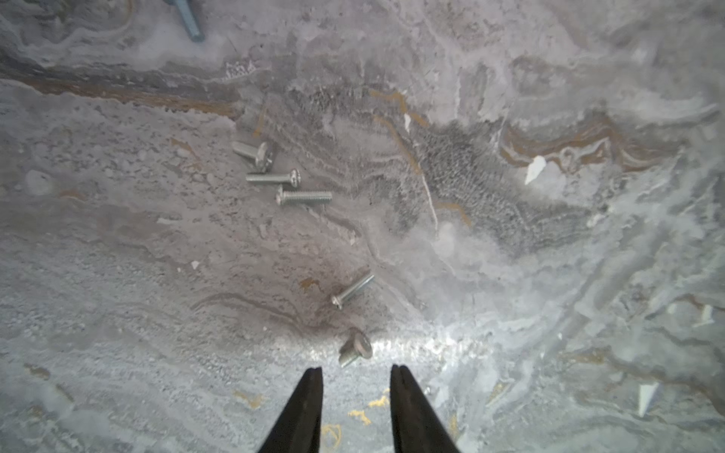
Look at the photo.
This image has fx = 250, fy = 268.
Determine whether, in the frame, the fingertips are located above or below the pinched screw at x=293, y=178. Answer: Below.
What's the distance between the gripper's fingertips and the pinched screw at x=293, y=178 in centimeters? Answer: 7.6 centimetres.
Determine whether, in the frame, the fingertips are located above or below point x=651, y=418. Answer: Above.
